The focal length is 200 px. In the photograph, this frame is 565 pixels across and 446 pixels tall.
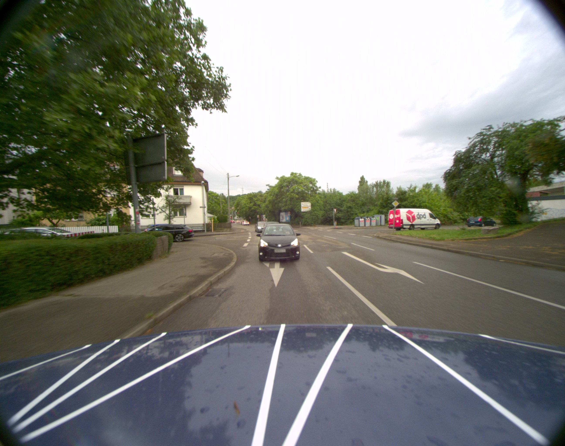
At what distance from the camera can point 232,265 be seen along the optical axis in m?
7.54

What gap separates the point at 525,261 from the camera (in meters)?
7.08

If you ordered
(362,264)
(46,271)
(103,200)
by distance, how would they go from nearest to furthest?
(46,271) < (362,264) < (103,200)

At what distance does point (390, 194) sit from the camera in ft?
131

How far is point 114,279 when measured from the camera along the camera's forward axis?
5.59m

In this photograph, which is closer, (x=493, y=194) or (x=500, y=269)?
(x=500, y=269)

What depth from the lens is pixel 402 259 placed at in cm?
853

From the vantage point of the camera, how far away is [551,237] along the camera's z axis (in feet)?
32.6

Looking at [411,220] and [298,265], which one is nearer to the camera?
[298,265]

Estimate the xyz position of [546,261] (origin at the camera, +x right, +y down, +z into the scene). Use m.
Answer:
(9.33, 1.27, 7.04)

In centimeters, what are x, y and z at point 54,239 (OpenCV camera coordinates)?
(-1277, 77, 1105)

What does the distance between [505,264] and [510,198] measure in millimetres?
10167

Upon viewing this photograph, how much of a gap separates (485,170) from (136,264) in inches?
785

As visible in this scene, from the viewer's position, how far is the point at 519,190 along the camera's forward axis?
13206 millimetres

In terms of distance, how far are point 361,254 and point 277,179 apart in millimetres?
35181

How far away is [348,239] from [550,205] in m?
24.3

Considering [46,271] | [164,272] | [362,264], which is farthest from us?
[362,264]

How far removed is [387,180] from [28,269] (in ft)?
159

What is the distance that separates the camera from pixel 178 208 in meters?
26.9

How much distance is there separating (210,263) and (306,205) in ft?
106

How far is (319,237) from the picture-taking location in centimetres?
1844

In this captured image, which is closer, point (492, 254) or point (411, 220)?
point (492, 254)

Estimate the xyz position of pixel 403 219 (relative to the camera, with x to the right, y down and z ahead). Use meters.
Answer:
(13.37, -0.68, 22.21)
